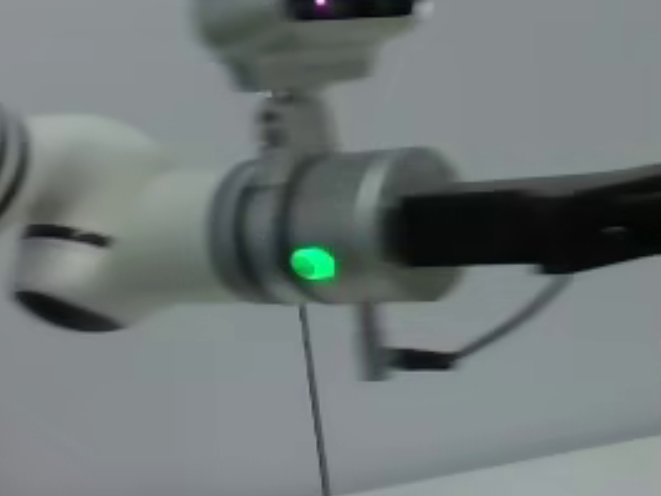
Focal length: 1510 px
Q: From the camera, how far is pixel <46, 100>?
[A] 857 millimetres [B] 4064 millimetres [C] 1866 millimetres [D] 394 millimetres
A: A
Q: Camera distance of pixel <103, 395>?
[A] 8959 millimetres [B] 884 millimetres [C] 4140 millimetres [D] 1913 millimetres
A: B
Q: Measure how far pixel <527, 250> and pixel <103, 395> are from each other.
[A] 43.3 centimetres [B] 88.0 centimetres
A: A
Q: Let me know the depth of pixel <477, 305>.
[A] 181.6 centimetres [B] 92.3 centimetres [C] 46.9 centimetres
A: B
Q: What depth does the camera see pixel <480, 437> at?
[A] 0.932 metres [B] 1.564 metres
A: A
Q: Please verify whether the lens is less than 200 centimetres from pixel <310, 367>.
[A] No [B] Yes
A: B
